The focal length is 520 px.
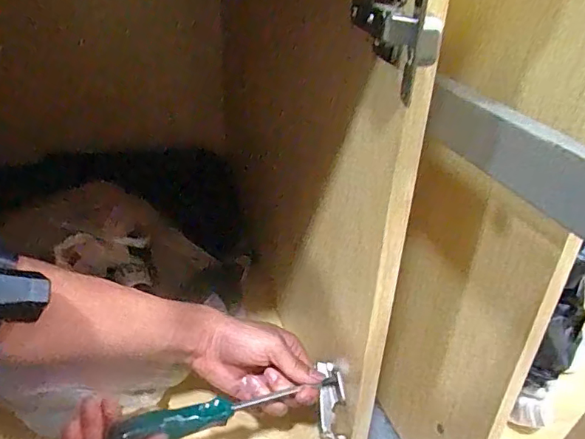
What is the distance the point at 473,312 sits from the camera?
0.48 m

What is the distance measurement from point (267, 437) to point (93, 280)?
23.9cm

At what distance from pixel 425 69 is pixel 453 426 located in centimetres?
39.6

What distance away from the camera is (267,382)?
0.46 metres

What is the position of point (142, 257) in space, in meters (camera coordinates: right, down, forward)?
(-0.160, 0.041, 0.557)

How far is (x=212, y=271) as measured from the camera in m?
0.70

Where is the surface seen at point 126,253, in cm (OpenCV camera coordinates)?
(-17.5, 3.6, 54.7)

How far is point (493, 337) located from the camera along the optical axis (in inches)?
17.98

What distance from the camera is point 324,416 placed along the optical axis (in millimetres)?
471

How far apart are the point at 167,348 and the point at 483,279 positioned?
28.3cm

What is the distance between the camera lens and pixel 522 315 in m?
0.42

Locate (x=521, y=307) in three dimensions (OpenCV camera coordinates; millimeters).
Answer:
(184, 71, 418)

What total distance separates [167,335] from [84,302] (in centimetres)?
7.6

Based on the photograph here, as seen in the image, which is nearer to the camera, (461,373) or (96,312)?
(96,312)

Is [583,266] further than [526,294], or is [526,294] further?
[583,266]

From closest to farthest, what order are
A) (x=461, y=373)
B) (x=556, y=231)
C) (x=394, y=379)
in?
(x=556, y=231) → (x=461, y=373) → (x=394, y=379)

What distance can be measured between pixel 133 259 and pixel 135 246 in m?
0.01

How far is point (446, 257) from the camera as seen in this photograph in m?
0.52

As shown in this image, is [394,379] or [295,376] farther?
[394,379]

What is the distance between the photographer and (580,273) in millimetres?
533

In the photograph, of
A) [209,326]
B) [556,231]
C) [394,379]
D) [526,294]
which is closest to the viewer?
[556,231]

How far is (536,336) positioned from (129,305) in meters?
0.33

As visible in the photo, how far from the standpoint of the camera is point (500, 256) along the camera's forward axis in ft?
1.42
